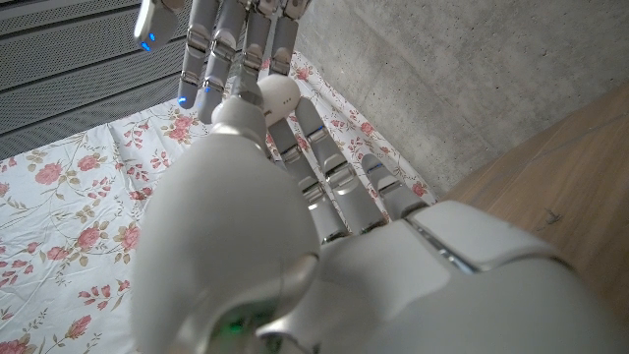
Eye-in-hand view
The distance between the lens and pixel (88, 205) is 24.3 inches.
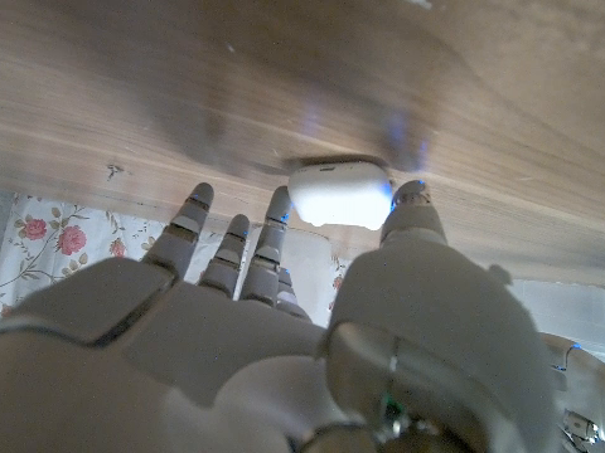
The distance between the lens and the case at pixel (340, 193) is 5.9 inches.
